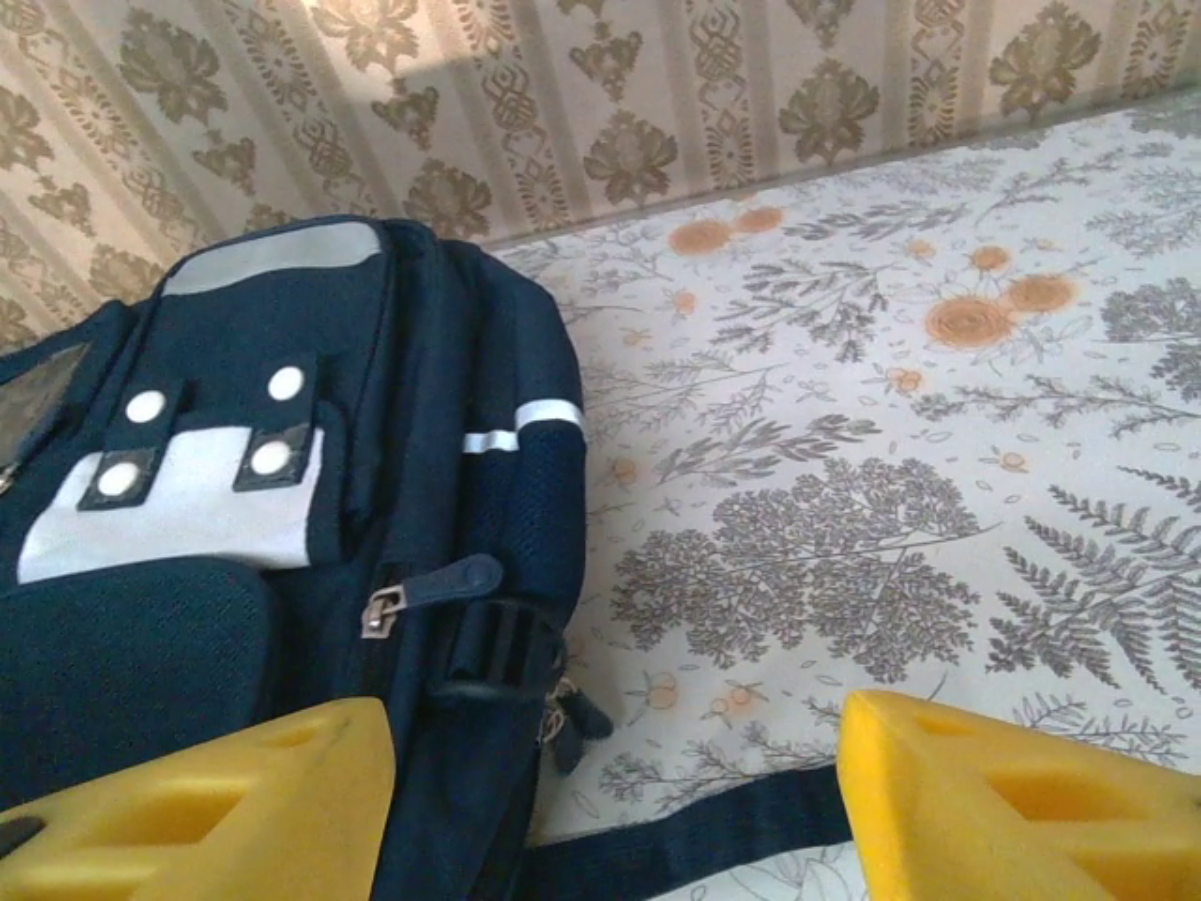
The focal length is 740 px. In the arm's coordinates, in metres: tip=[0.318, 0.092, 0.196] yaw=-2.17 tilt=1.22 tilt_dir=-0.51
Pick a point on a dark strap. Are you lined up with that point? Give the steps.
Dark strap: pixel (695, 824)
Where the gripper would land if lowered vertically: below the image
Error right in the image ≈ -0.016 m
Error up in the image ≈ 0.041 m
Image right, in the arm's axes = (cos(yaw), sin(yaw)) = (cos(-2.17), sin(-2.17)) = (-0.564, -0.826)
Image up, in the arm's axes = (-sin(yaw), cos(yaw)) = (0.826, -0.564)
Move = error right · image right + error up · image up = -0.016 · (-0.564, -0.826) + 0.041 · (0.826, -0.564) = (0.043, -0.010) m
New position = tip + move = (0.318, 0.092) + (0.043, -0.010) = (0.361, 0.082) m
Length of the move = √(0.043² + (-0.010)²) = 0.044 m
Lined up (within 0.02 m)? 0.044 ≥ 0.02, so no
